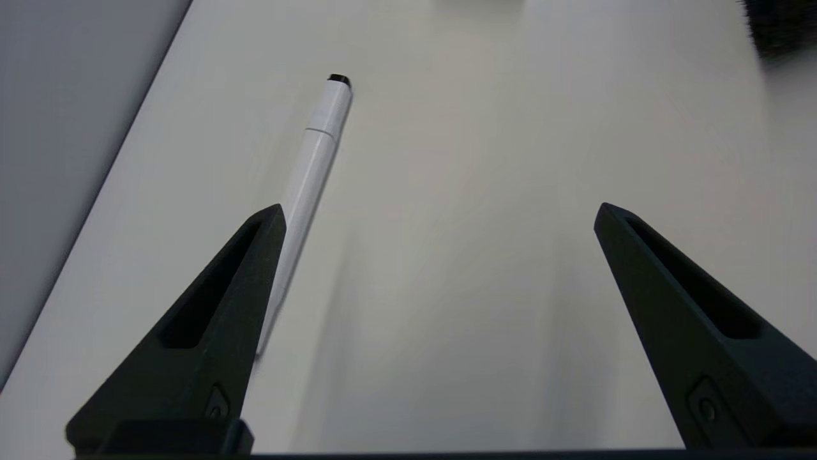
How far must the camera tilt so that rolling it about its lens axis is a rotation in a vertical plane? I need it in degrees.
72°
